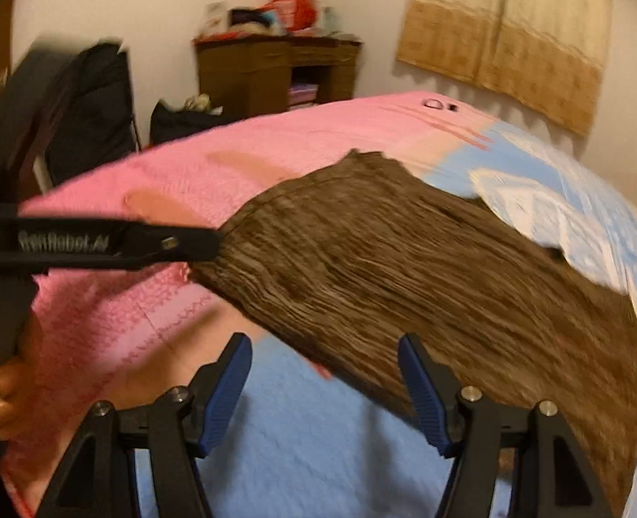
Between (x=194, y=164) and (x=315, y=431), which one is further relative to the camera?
(x=194, y=164)

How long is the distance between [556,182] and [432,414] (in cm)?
69.3

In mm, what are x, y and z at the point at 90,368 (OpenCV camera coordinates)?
(-148, 70, 128)

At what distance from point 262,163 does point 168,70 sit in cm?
166.2

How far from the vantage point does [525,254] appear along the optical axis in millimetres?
228

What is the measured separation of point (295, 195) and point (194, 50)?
184.5 centimetres

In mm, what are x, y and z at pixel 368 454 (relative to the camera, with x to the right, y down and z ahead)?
(25, 99, 118)

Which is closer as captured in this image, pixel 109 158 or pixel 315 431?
pixel 315 431

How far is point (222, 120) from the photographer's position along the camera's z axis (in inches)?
56.52

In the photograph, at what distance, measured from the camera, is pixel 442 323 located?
17.2 centimetres

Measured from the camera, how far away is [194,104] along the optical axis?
1.495 m

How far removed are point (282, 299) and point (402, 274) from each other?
8.7 cm

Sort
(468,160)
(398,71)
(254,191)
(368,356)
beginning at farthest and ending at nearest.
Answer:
1. (398,71)
2. (468,160)
3. (254,191)
4. (368,356)

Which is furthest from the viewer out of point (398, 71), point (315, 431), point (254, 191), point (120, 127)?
point (398, 71)

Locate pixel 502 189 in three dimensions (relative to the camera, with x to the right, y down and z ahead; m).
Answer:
(0.281, -0.108, 0.357)

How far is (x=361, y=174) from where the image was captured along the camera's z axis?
29.4 centimetres

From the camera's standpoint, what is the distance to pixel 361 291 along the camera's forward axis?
0.616ft

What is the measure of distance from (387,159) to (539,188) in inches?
13.72

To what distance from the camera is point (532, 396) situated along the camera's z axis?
131 mm

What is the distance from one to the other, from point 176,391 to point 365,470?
0.102 m

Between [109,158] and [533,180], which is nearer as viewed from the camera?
[533,180]

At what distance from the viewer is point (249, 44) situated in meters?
1.151

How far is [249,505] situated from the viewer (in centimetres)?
9.4
